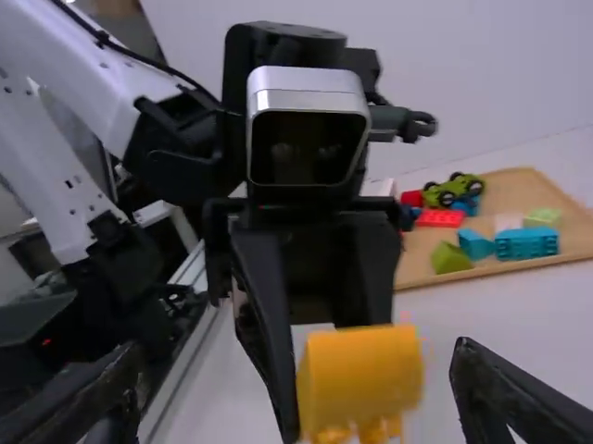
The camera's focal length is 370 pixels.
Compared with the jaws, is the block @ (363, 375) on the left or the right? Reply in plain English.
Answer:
Right, I think.
